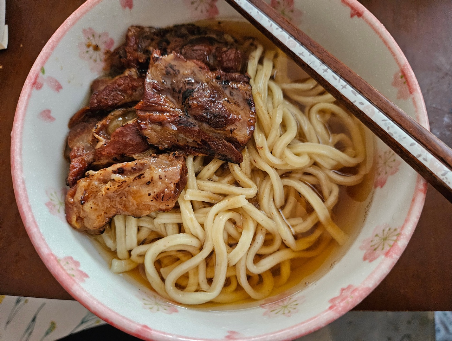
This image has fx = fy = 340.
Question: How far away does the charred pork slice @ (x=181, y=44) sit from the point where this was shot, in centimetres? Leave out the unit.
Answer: 15.3

